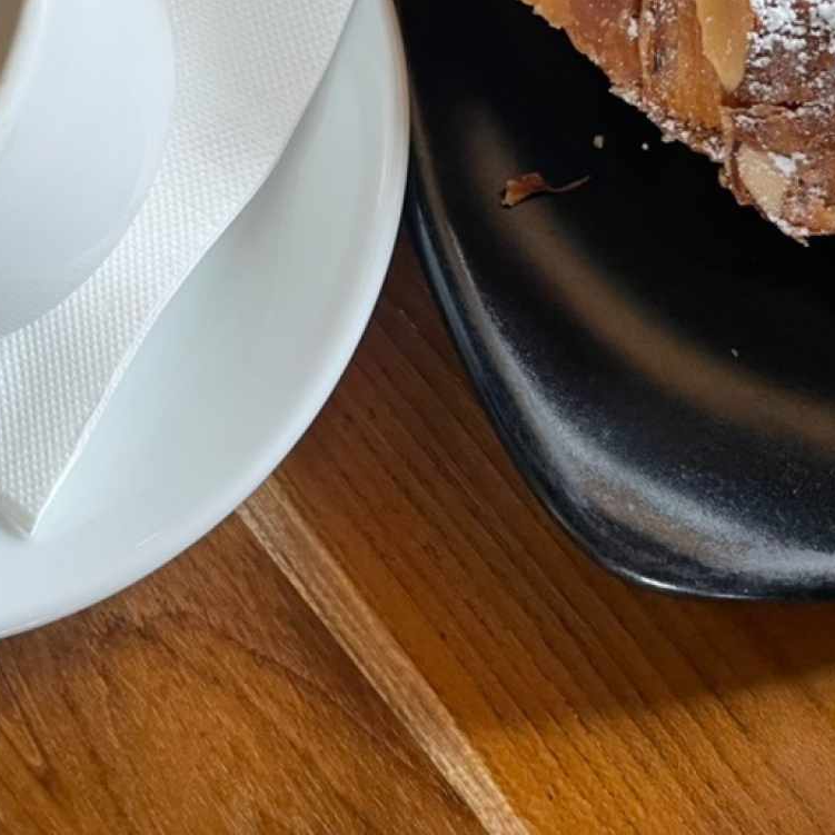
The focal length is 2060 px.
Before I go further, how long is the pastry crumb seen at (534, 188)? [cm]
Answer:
My estimate is 1.5cm.
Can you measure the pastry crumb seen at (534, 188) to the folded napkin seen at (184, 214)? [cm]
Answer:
My estimate is 6.2cm.
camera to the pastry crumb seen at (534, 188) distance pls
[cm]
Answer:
Roughly 35.3cm from the viewpoint.
